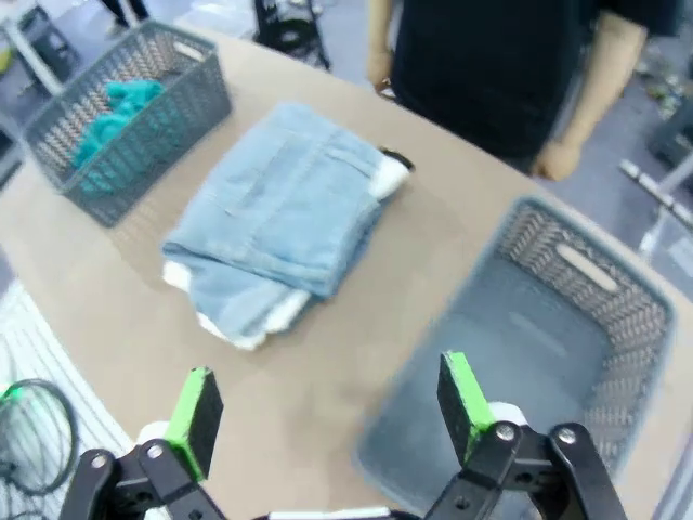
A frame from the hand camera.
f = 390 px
The camera sees the point at (675, 150) at a depth of 1516 mm.
The distance between the camera and the point at (633, 332) comes out to 372 mm.
The z-distance from the camera to the point at (525, 340) is 428 mm.
Between the point at (116, 311) and the point at (666, 172), the object deeper in the scene is the point at (666, 172).
In this image, the depth of the point at (397, 83) is roughly 720 mm.
